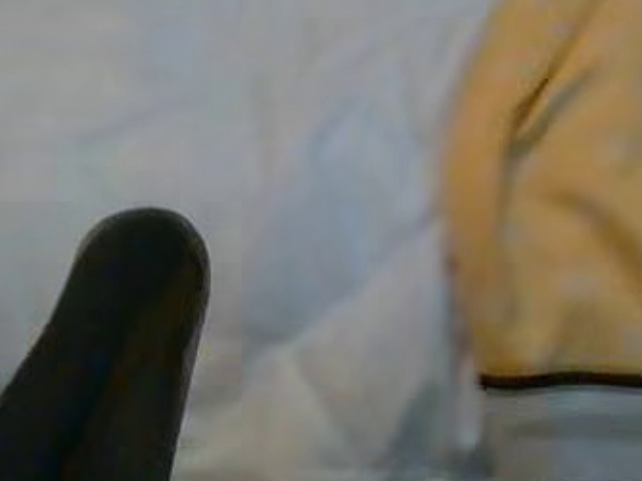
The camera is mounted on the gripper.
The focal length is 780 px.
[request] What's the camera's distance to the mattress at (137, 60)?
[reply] Somewhere near 13.8 in.
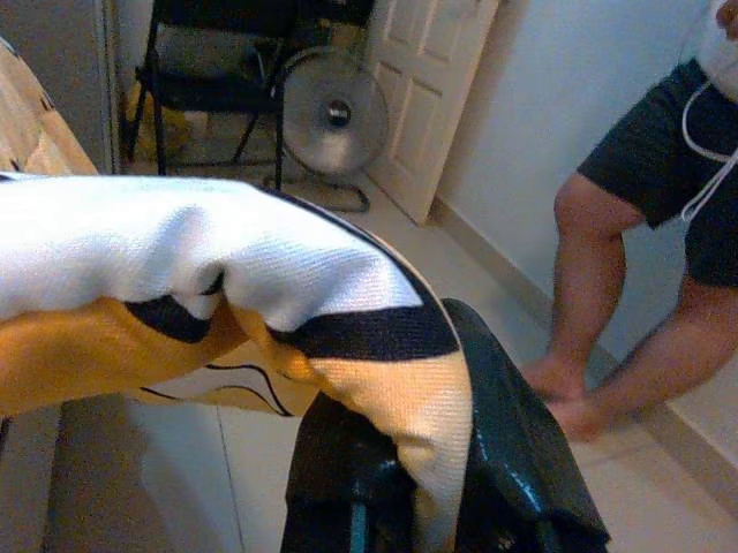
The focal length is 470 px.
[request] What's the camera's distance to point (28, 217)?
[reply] Somewhere near 2.4 in.
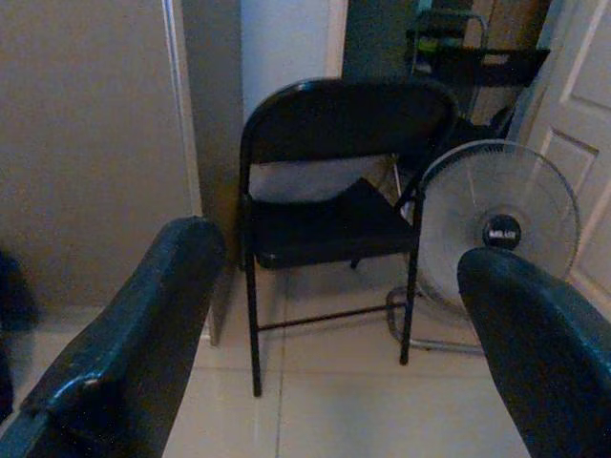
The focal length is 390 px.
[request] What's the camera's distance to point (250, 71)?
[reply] Somewhere near 43.6 in.
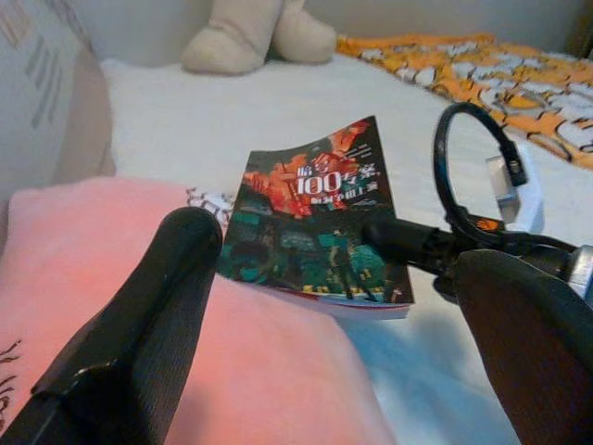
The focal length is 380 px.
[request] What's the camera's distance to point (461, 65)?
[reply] Somewhere near 46.4 in.
